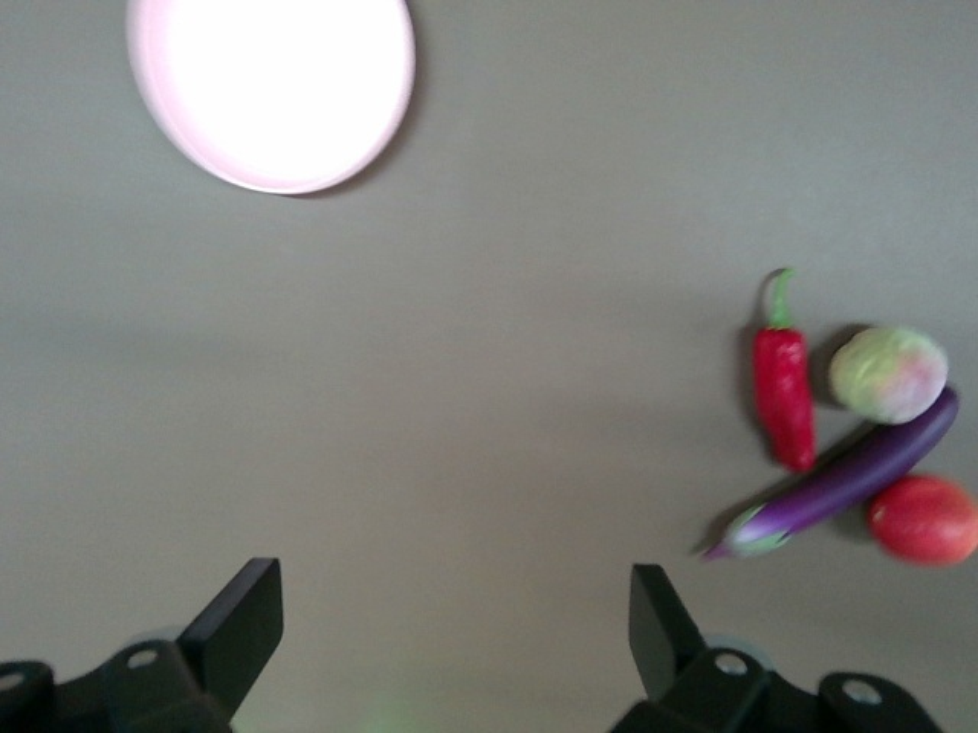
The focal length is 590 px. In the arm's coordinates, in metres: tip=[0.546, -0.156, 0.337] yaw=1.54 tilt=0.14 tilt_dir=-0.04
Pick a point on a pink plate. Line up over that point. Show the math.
Pink plate: at (272, 84)
Spot straight below the gripper: (481, 354)
Gap right in the picture ≈ -0.153 m
Gap up in the picture ≈ 0.214 m
Picture right, in the arm's axes = (cos(yaw), sin(yaw)) = (cos(1.54), sin(1.54)) = (0.031, 1.000)
Picture up, in the arm's axes = (-sin(yaw), cos(yaw)) = (-1.000, 0.031)
Move = gap right * picture right + gap up * picture up = -0.153 * (0.031, 1.000) + 0.214 * (-1.000, 0.031) = (-0.219, -0.146) m
Target = tip + move = (0.546, -0.156) + (-0.219, -0.146) = (0.327, -0.302) m
Length of the move = sqrt((-0.219)^2 + (-0.146)^2) = 0.263 m
Lined up before moving (within 0.02 m)? 0.263 >= 0.02, so no
